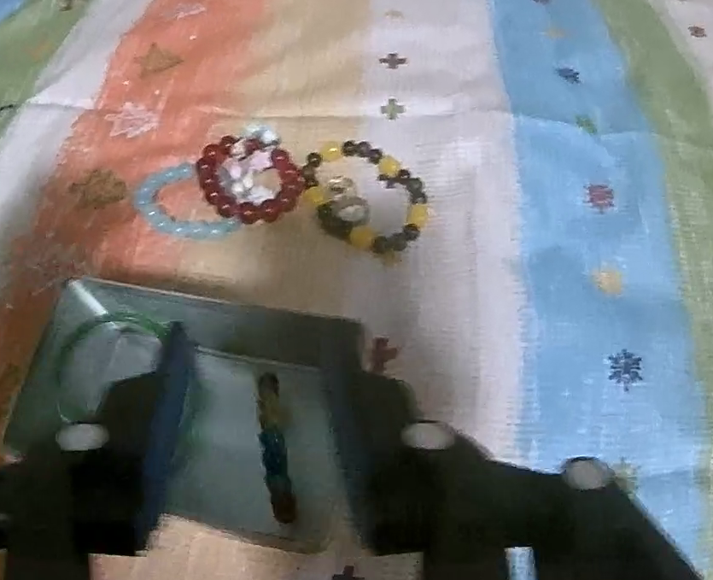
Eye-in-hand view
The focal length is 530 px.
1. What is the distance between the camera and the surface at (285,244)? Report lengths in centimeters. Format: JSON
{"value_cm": 29.8}
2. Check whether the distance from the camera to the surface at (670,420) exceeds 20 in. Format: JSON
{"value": false}
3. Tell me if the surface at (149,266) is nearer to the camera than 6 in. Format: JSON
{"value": false}
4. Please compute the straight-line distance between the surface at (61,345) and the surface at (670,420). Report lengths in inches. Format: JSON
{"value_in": 12.3}
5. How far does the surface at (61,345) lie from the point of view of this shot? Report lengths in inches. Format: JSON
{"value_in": 8.5}
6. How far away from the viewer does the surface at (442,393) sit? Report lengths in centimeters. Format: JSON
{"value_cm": 25.8}
